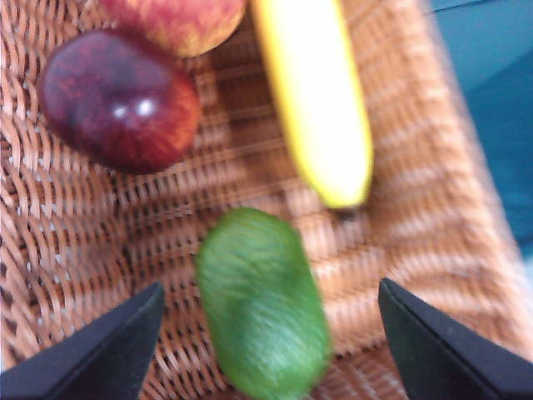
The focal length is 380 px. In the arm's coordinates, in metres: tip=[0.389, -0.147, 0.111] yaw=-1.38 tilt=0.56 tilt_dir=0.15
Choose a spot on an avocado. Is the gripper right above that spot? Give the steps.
Avocado: pixel (262, 307)
Going straight down, the gripper lands at: (274, 289)
Offset right in the image ≈ -0.004 m
Offset up in the image ≈ -0.006 m
Image right, in the arm's axes = (cos(yaw), sin(yaw)) = (cos(-1.38), sin(-1.38)) = (0.190, -0.982)
Image up, in the arm's axes = (-sin(yaw), cos(yaw)) = (0.982, 0.190)
Move = offset right · image right + offset up · image up = -0.004 · (0.190, -0.982) + (-0.006) · (0.982, 0.190) = (-0.007, 0.003) m
Goal = tip + move = (0.389, -0.147) + (-0.007, 0.003) = (0.382, -0.144) m
Length of the move = √((-0.007)² + 0.003²) = 0.008 m
Lined up (within 0.02 m)? 0.008 < 0.02, so yes
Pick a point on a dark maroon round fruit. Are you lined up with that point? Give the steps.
Dark maroon round fruit: pixel (120, 99)
Going straight down, the gripper lands at: (274, 289)
Offset right in the image ≈ -0.061 m
Offset up in the image ≈ 0.075 m
Image right, in the arm's axes = (cos(yaw), sin(yaw)) = (cos(-1.38), sin(-1.38)) = (0.190, -0.982)
Image up, in the arm's axes = (-sin(yaw), cos(yaw)) = (0.982, 0.190)
Move = offset right · image right + offset up · image up = -0.061 · (0.190, -0.982) + 0.075 · (0.982, 0.190) = (0.062, 0.074) m
Goal = tip + move = (0.389, -0.147) + (0.062, 0.074) = (0.451, -0.073) m
Length of the move = √(0.062² + 0.074²) = 0.097 m
Lined up (within 0.02 m)? 0.097 ≥ 0.02, so no
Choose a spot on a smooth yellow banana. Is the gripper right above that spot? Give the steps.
Smooth yellow banana: pixel (317, 99)
Going straight down, the gripper lands at: (274, 289)
Offset right in the image ≈ 0.021 m
Offset up in the image ≈ 0.086 m
Image right, in the arm's axes = (cos(yaw), sin(yaw)) = (cos(-1.38), sin(-1.38)) = (0.190, -0.982)
Image up, in the arm's axes = (-sin(yaw), cos(yaw)) = (0.982, 0.190)
Move = offset right · image right + offset up · image up = 0.021 · (0.190, -0.982) + 0.086 · (0.982, 0.190) = (0.088, -0.004) m
Goal = tip + move = (0.389, -0.147) + (0.088, -0.004) = (0.477, -0.151) m
Length of the move = √(0.088² + (-0.004)²) = 0.088 m
Lined up (within 0.02 m)? 0.088 ≥ 0.02, so no
